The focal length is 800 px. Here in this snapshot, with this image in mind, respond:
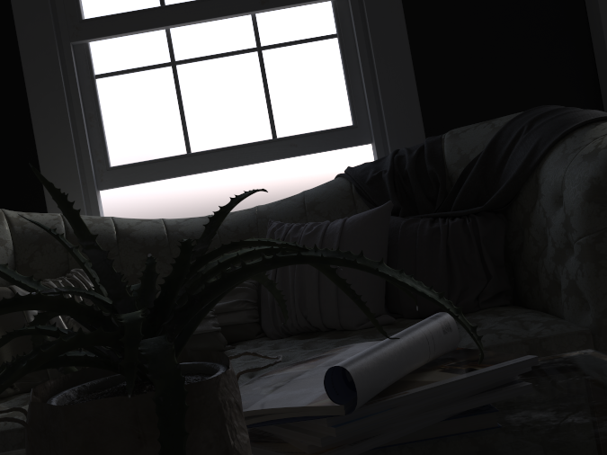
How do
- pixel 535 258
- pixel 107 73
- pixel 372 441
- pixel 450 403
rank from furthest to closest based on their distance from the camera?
pixel 107 73 > pixel 535 258 > pixel 450 403 > pixel 372 441

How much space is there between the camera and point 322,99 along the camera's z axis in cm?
394

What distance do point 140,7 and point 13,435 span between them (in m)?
2.29

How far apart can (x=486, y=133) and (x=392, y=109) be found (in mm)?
828

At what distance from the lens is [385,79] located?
12.6 ft

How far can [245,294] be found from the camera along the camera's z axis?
3083mm

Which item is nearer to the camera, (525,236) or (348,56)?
(525,236)

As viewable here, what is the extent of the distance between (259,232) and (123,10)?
4.52ft

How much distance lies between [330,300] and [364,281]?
0.14 meters

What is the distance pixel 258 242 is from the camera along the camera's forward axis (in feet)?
2.31

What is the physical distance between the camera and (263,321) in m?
3.05

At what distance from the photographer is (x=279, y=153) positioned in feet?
12.8

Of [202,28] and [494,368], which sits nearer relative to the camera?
[494,368]

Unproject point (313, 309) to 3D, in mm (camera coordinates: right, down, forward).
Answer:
(34, 295, 2872)

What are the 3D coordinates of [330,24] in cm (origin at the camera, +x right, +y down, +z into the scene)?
(13, -100, 394)

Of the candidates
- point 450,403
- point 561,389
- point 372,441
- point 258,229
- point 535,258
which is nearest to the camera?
point 372,441

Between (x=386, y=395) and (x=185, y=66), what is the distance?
124 inches

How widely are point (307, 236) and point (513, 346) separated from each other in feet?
3.05

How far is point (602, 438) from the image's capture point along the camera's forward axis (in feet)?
3.07

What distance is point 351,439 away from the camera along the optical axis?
95 cm

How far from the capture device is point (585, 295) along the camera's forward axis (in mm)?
2404

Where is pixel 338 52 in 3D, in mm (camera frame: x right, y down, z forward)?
(171, -861, 3942)
